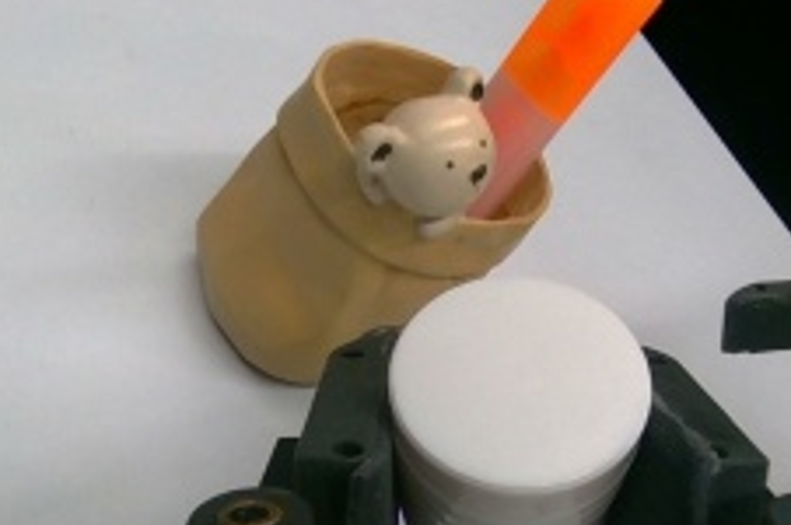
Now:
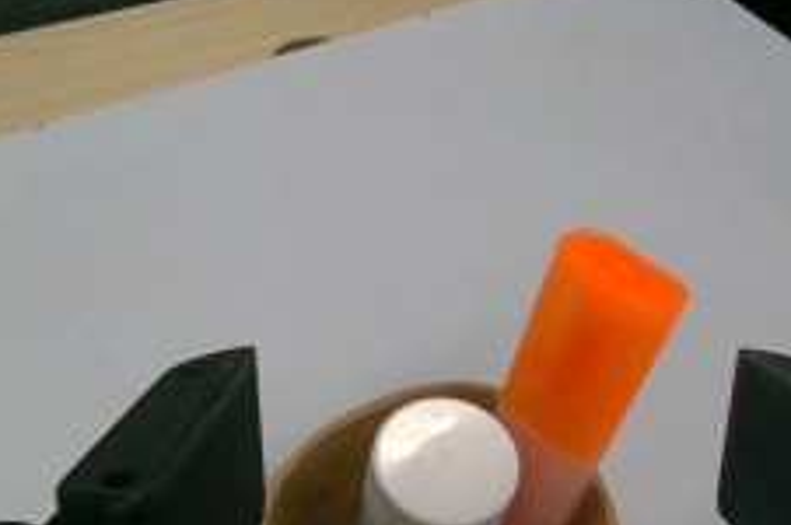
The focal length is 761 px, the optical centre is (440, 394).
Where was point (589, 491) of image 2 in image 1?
[536, 166]
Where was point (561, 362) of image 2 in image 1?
[563, 33]
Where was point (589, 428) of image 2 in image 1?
[563, 92]
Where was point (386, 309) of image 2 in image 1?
hidden
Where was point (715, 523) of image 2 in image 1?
hidden
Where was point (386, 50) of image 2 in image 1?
out of view
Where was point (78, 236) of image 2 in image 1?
out of view
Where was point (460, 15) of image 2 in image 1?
out of view
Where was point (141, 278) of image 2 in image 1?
out of view
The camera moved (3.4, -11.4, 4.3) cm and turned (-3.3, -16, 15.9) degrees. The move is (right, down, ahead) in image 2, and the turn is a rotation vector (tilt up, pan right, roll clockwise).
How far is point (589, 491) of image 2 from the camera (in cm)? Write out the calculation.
Same point in image 1: (536, 166)
Lens distortion: small
With the camera's turn undone = (536, 166) rotated by (3.3, 16, -15.9) degrees = (686, 50)
Shift in y = 50 - 491 = -441 px
Pixels from centre = 50 - 394 = -344 px
Depth = (focal length × move down - pixels from centre × move ahead) / shift = (761 × (-11.4) - (-344) × 4.3) / (-441) = (-8675.4 - (-1479.2)) / (-441) = -7196.2 / (-441) = 16.3 cm
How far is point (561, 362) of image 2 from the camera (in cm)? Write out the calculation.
Same point in image 1: (563, 33)
Lens distortion: small
With the camera's turn undone = (563, 33) rotated by (3.3, 16, -15.9) degrees = (676, -103)
Shift in y = -103 - 362 = -465 px
Pixels from centre = -103 - 394 = -497 px
Depth = (focal length × move down - pixels from centre × move ahead) / shift = (761 × (-11.4) - (-497) × 4.3) / (-465) = (-8675.4 - (-2137.1)) / (-465) = -6538.3 / (-465) = 14.1 cm
